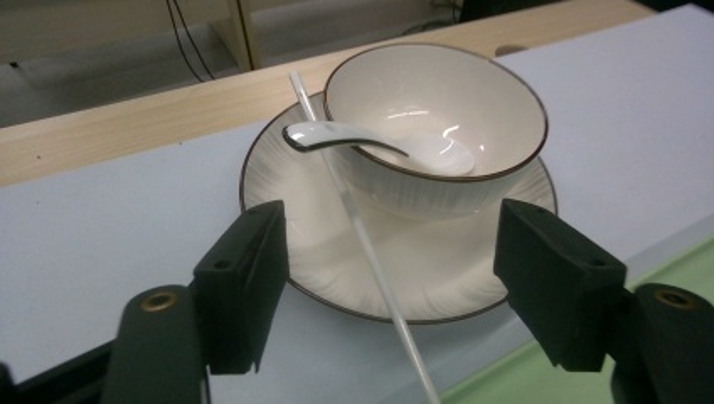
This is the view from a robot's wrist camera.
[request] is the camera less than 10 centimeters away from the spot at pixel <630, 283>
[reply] No.
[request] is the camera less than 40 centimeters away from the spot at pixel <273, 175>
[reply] Yes.
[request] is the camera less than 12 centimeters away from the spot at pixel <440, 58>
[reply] No.
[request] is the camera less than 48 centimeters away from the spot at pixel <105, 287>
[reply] Yes.
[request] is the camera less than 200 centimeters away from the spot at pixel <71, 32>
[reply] Yes.
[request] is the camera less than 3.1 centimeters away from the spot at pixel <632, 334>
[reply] No.
